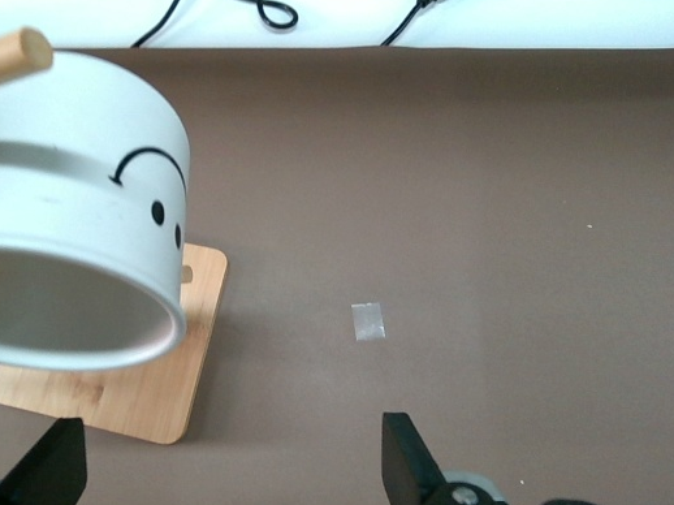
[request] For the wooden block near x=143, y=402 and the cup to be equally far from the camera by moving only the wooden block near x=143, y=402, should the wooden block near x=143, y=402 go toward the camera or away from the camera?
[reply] toward the camera
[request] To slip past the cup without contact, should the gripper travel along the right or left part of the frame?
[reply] right
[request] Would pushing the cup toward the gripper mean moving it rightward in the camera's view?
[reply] yes
